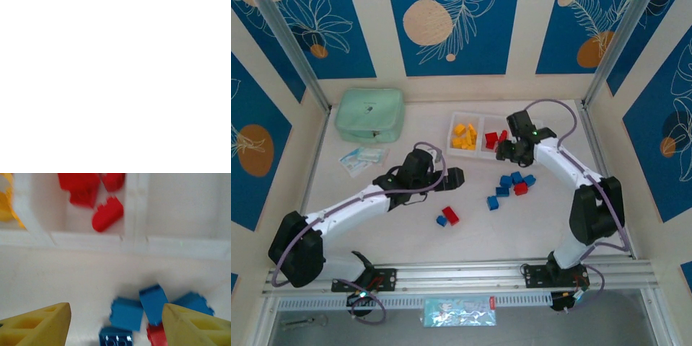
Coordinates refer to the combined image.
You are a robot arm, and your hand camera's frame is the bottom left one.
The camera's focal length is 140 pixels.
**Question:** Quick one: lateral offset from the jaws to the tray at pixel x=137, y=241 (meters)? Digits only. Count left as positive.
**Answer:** -0.024

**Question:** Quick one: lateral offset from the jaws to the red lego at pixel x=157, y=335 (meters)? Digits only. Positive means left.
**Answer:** -0.052

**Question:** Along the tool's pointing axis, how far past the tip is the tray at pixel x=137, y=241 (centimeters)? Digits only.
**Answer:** 8.6

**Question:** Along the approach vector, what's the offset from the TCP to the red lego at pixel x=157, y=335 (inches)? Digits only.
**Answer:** 1.9

